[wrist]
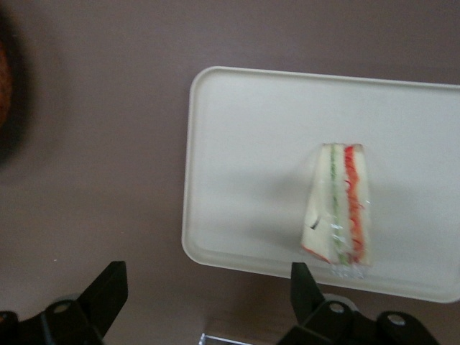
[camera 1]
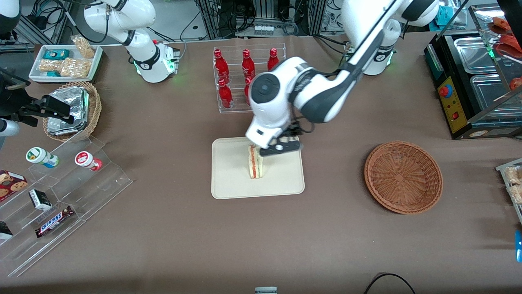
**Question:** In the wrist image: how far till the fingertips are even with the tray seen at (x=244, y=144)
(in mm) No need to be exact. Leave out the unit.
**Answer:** 210

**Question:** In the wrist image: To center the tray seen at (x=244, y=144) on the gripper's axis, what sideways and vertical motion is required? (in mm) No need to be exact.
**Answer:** 30 to the right; 60 up

